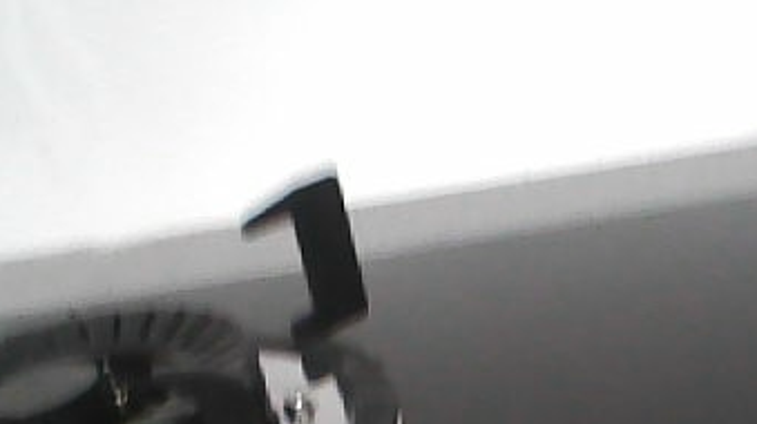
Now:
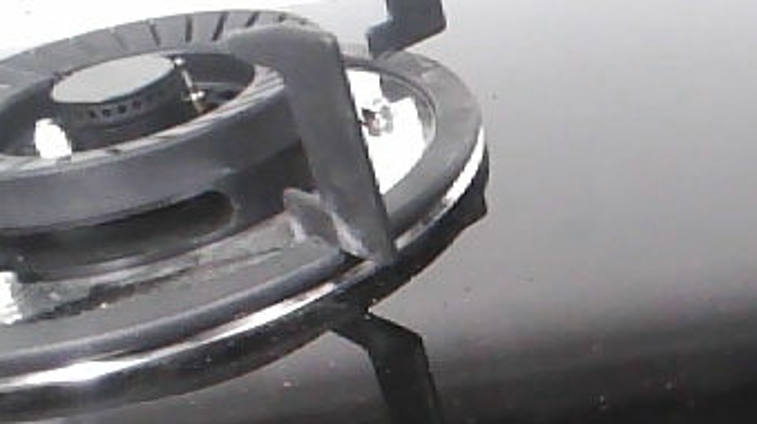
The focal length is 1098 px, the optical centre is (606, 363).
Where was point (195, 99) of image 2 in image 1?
[120, 404]
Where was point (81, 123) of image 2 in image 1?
out of view
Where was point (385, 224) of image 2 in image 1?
out of view
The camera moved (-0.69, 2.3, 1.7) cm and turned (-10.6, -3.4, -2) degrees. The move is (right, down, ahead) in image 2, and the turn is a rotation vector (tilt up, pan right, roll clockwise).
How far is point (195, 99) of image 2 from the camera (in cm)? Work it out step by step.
Match in image 1: (120, 404)
Lens distortion: small
Corrected for the turn = (120, 404) rotated by (10.6, 3.4, 2) degrees = (193, 185)
Shift in y = 185 - 99 = 86 px
Pixels from centre = 185 - 363 = -178 px
Depth = (focal length * move down - pixels from centre * move ahead) / shift = (1098 * 2.3 - (-178) * 1.7) / 86 = (2525.4 - (-302.6)) / 86 = 2828 / 86 = 32.9 cm
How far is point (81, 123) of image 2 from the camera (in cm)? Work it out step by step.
Match in image 1: out of view, so can't triangulate
Depth by eye ~ 31.1 cm
